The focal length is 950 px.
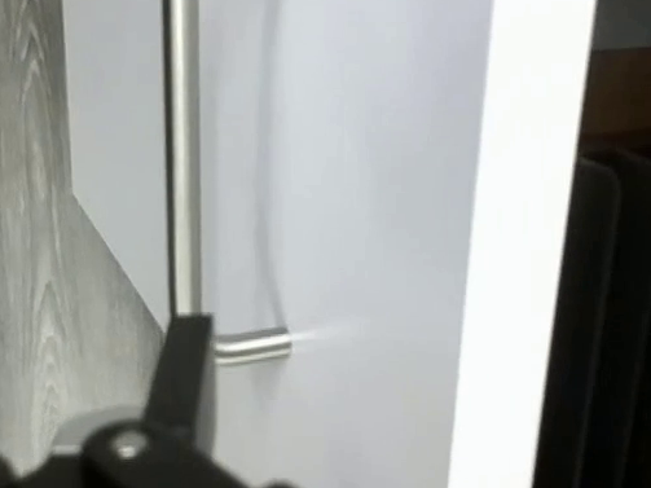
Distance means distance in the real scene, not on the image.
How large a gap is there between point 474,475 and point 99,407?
2.848 ft

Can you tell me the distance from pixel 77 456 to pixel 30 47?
80.3 cm

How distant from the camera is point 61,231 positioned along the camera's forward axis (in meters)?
0.92

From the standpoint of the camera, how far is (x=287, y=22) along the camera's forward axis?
242mm

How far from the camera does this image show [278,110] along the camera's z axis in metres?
0.25

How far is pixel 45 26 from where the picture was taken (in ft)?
2.81

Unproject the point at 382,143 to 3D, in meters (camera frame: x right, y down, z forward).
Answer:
(0.012, -0.021, 0.201)

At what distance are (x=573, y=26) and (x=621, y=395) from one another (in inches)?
6.08

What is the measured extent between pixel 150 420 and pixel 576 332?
183mm

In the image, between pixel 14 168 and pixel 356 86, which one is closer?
pixel 356 86

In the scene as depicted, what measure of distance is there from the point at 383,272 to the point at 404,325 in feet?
0.04

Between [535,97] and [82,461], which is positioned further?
[535,97]

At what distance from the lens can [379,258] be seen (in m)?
0.21

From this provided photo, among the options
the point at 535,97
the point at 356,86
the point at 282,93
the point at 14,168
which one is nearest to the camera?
the point at 535,97

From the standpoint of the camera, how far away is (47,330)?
0.95 metres

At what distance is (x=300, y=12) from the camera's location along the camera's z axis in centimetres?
23.4

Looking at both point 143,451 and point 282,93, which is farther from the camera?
point 282,93

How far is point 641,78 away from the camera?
0.28 m

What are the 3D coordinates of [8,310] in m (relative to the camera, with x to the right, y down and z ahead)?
(-0.312, 0.065, 0.923)

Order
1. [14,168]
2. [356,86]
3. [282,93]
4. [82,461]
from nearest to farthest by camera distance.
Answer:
[82,461] < [356,86] < [282,93] < [14,168]

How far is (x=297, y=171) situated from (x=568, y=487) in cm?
13.4

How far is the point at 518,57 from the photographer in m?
0.16

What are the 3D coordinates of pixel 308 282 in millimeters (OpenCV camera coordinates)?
(-4, 10, 245)
